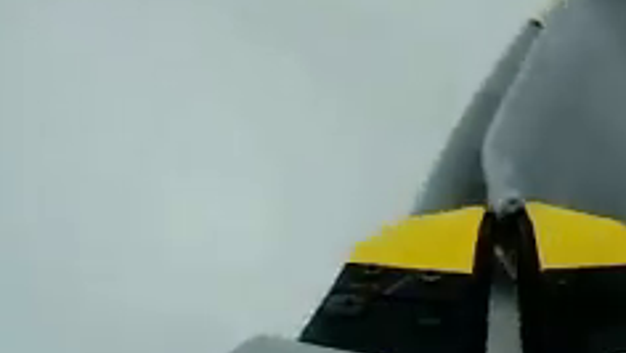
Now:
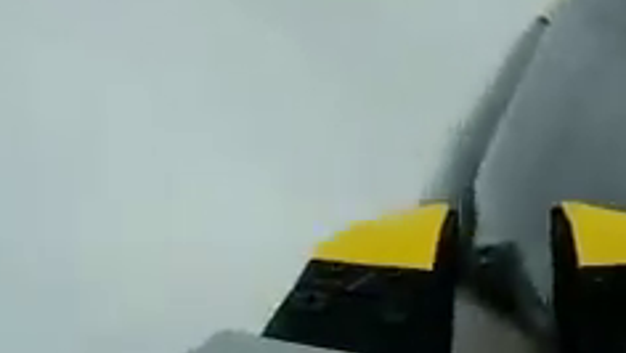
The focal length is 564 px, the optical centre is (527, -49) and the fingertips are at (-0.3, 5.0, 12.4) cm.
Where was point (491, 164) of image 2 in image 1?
[488, 164]
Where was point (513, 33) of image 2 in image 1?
[506, 35]
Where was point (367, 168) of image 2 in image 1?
[370, 170]
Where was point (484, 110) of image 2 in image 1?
[477, 111]
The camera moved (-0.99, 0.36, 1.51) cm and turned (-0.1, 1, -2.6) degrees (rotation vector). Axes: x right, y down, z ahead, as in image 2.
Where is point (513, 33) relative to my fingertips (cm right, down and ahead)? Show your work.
Match in image 1: (506, 35)
Lens distortion: small
Without the rotation = (506, 35) rotated by (0.1, -1, 2.6) degrees = (492, 33)
Disparity in x = 492 - 513 = -21 px
Pixels from centre = 492 - 527 = -35 px
Depth = (focal length * move right - pixels from centre * move ahead) / disparity = (564 * (-0.99) - (-35) * 1.51) / (-21) = (-558.36 - (-52.85)) / (-21) = -505.51 / (-21) = 24.1 cm
Right of the camera = (x - centre x) * depth / focal length = (513 - 527) * 24.1 / 564 = -0.6 cm
Down from the camera = (y - centre y) * depth / focal length = (33 - (-49)) * 24.1 / 564 = 3.5 cm
From the fingertips = (right, down, depth) - fingertips = (-0.6, 3.5, 24.1) - (-0.3, 5.0, 12.4) = (-0.3, -1.5, 11.7) cm
Would closing now pinch that exact spot? no
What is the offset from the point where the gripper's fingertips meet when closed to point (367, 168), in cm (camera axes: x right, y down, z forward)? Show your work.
Match in image 1: (370, 170)
Lens distortion: too large to triangulate
Depth by eye ≈ 14.6 cm
Right of the camera ≈ -4.5 cm
Down from the camera ≈ 6.1 cm
From the fingertips = (right, down, depth) - fingertips = (-4.5, 6.1, 14.6) - (-0.3, 5.0, 12.4) = (-4.2, 1.1, 2.2) cm
Would closing now pinch that exact spot? no
